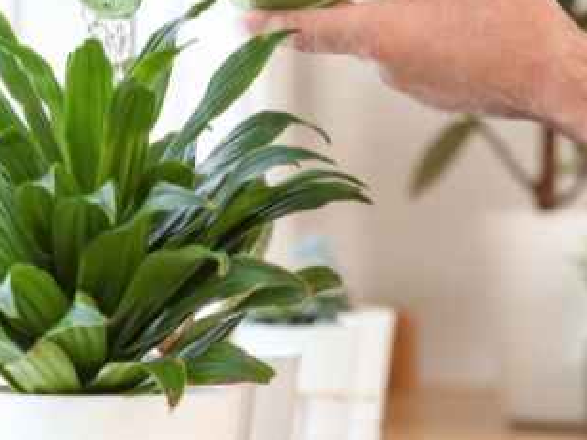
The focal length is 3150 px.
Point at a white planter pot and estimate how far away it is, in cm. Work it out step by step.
Position in the image: (553, 303)
Endpoints: (526, 421), (574, 209)
Size in pixels = sqrt((574 - 526)**2 + (421 - 209)**2) = 217 px
Actual size ~ 18.8 cm
Depth = focal length * actual size / size in pixels = 3150 * 18.8 / 217 = 272.9 cm
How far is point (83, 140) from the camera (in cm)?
158.7
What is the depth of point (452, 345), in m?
3.051
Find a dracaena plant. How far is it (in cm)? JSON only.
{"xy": [113, 217], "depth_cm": 155.9}
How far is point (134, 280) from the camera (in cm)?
156.0
